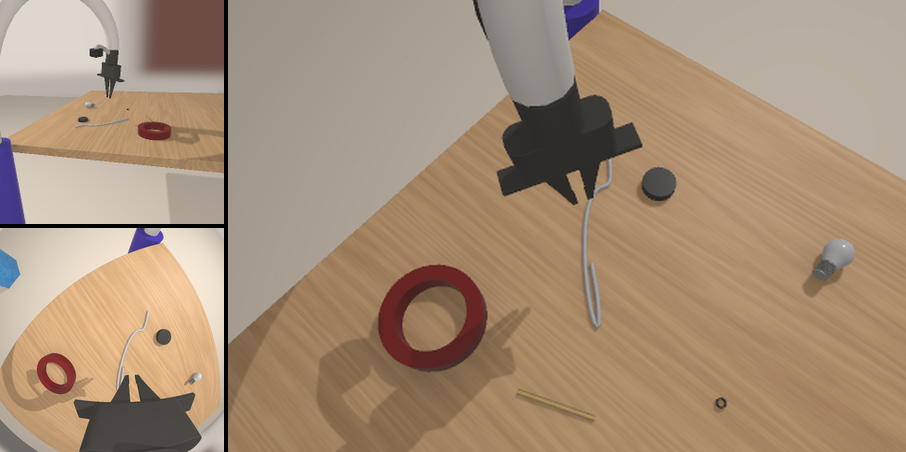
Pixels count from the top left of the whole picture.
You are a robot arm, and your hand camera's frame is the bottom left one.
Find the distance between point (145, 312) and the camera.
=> 25.0 cm
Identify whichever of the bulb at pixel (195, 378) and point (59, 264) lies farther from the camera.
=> point (59, 264)
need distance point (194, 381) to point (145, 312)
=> 28.2 cm
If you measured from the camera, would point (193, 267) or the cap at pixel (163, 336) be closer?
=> the cap at pixel (163, 336)
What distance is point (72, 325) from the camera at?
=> 24.7 cm
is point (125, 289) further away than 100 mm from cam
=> yes
